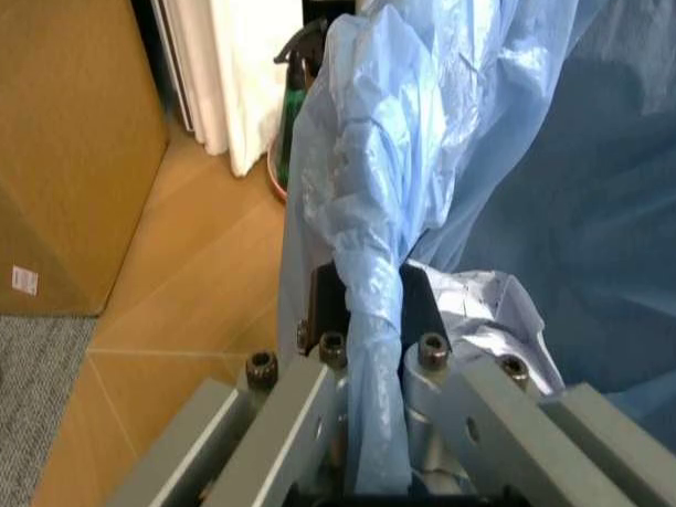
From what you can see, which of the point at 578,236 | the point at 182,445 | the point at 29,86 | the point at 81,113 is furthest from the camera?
the point at 81,113

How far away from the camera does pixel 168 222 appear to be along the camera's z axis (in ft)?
2.088

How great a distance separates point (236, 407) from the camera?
8.2cm

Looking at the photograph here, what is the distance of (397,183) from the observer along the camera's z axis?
105mm

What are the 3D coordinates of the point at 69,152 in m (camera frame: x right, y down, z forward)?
(-0.351, -0.098, 0.459)

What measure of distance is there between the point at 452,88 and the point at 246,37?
539mm

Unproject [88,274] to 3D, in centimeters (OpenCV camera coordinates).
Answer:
(-35.9, 2.3, 50.7)

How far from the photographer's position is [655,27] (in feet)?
0.521

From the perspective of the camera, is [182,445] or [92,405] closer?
[182,445]

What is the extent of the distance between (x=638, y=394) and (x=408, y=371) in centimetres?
20.3

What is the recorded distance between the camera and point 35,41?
40.2 centimetres

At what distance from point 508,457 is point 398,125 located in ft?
0.228

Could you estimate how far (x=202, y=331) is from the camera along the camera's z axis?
541mm

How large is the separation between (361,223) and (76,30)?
0.548m

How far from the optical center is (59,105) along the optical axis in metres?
0.439

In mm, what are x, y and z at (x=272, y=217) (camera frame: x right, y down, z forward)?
(-120, -50, 652)

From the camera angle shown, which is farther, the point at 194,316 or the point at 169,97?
the point at 169,97

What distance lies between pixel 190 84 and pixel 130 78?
0.094 metres

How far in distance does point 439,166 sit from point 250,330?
468 millimetres

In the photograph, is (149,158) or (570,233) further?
(149,158)

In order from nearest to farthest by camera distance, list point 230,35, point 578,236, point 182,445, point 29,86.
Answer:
point 182,445 < point 578,236 < point 29,86 < point 230,35

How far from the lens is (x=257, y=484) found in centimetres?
6.2

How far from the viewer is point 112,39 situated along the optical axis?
535 millimetres
